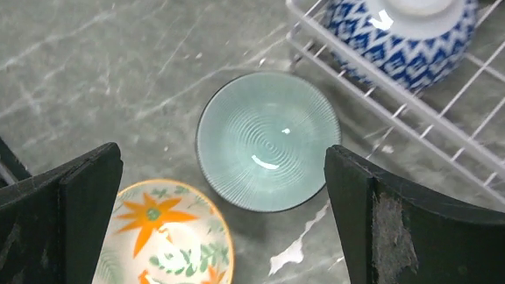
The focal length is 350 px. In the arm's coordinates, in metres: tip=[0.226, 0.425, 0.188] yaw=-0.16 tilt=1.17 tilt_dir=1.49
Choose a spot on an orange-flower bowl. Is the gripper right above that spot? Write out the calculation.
Orange-flower bowl: at (165, 267)
Going straight down, the gripper lands at: (264, 178)
Error right in the picture ≈ -0.090 m
Error up in the picture ≈ -0.076 m
Picture right, in the arm's axes = (cos(yaw), sin(yaw)) = (cos(-0.16), sin(-0.16)) = (0.987, -0.159)
Picture up, in the arm's axes = (-sin(yaw), cos(yaw)) = (0.159, 0.987)
Move = error right × picture right + error up × picture up = -0.090 × (0.987, -0.159) + (-0.076) × (0.159, 0.987) = (-0.101, -0.061) m
Goal = tip + move = (0.226, 0.425) + (-0.101, -0.061) = (0.125, 0.364) m
Distance to move = √((-0.101)² + (-0.061)²) = 0.118 m
Lined up (within 0.02 m)? 0.118 ≥ 0.02, so no
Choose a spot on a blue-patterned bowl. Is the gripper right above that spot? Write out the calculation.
Blue-patterned bowl: at (402, 10)
Going straight down, the gripper lands at: (264, 178)
Error right in the picture ≈ 0.105 m
Error up in the picture ≈ 0.106 m
Picture right, in the arm's axes = (cos(yaw), sin(yaw)) = (cos(-0.16), sin(-0.16)) = (0.987, -0.159)
Picture up, in the arm's axes = (-sin(yaw), cos(yaw)) = (0.159, 0.987)
Move = error right × picture right + error up × picture up = 0.105 × (0.987, -0.159) + 0.106 × (0.159, 0.987) = (0.120, 0.088) m
Goal = tip + move = (0.226, 0.425) + (0.120, 0.088) = (0.346, 0.513) m
Distance to move = √(0.120² + 0.088²) = 0.149 m
Lined up (within 0.02 m)? 0.149 ≥ 0.02, so no
